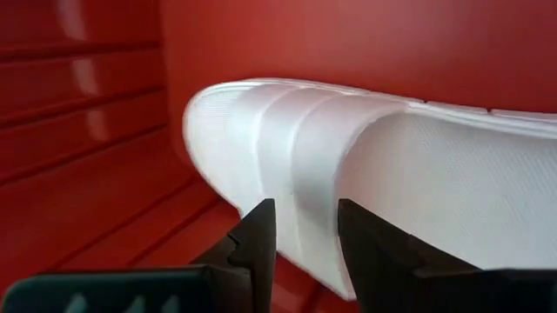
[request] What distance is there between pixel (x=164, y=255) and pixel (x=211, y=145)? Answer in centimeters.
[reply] roughly 7.2 cm
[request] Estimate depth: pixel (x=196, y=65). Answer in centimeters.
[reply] roughly 19.3 cm
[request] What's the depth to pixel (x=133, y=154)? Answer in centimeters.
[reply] roughly 21.2 cm
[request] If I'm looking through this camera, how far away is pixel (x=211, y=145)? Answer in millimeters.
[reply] roughly 163 mm
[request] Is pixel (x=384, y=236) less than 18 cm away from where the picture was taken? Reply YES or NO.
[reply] YES
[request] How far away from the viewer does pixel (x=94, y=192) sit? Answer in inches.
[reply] roughly 7.4 in
